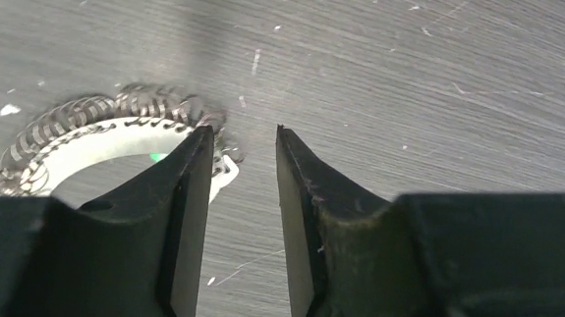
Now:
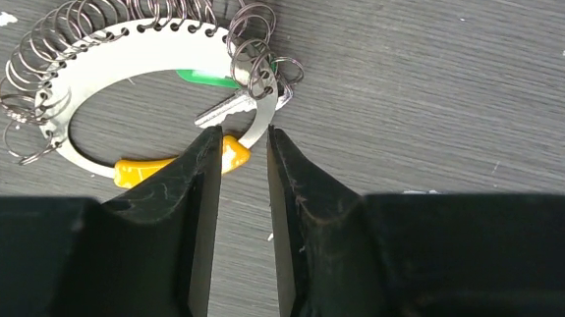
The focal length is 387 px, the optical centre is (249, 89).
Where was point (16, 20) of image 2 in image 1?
[17, 111]
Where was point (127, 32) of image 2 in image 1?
[114, 126]
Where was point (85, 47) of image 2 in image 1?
[78, 135]
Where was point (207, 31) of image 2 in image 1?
[178, 129]
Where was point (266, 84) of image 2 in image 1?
[217, 166]
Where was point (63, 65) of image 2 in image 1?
[55, 148]
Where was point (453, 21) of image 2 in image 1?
[340, 125]
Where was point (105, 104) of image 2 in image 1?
[85, 178]
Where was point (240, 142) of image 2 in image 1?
hidden
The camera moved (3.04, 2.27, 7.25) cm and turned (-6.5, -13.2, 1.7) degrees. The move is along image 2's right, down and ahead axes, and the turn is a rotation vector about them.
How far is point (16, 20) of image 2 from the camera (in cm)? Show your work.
Same point in image 1: (17, 111)
Lens distortion: small
With the camera's turn undone = (17, 111) rotated by (6.5, 13.2, -1.7) degrees = (125, 72)
Parallax in x = 125 - 16 = 109 px
Pixels from centre = 125 - 249 = -124 px
Depth = (focal length × move right - pixels from centre × move ahead) / parallax = (387 × 3.04 - (-124) × 7.25) / 109 = (1176.48 - (-899)) / 109 = 2075.48 / 109 = 19.0 cm
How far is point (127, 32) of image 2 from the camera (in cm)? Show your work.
Same point in image 1: (114, 126)
Lens distortion: small
With the camera's turn undone = (114, 126) rotated by (6.5, 13.2, -1.7) degrees = (209, 84)
Parallax in x = 209 - 127 = 82 px
Pixels from centre = 209 - 249 = -40 px
Depth = (focal length × move right - pixels from centre × move ahead) / parallax = (387 × 3.04 - (-40) × 7.25) / 82 = (1176.48 - (-290)) / 82 = 1466.48 / 82 = 17.9 cm
